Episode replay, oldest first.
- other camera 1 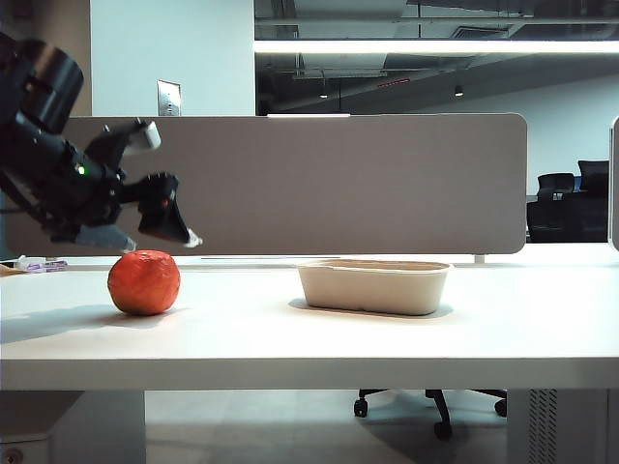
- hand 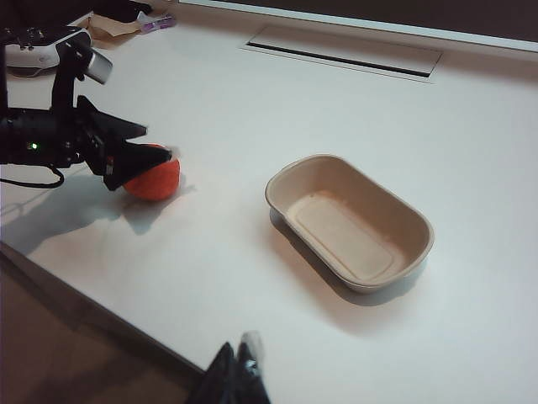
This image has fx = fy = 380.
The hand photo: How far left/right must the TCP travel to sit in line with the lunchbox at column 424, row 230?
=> Maybe 155 millimetres to the right.
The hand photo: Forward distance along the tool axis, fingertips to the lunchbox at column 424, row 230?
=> Around 254 millimetres forward.
